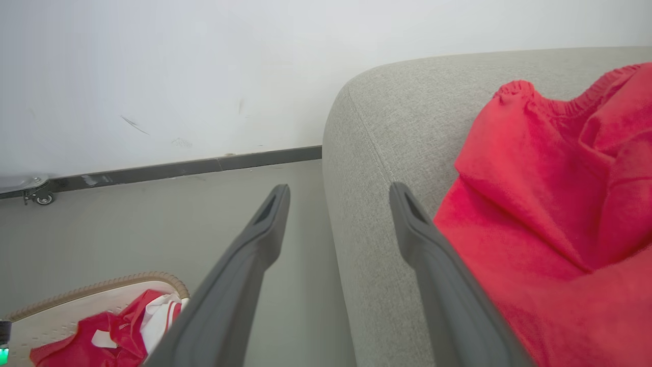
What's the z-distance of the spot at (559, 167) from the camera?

140 mm

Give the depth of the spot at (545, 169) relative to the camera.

141 mm

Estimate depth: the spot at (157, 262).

571 mm

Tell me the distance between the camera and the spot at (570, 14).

538 mm

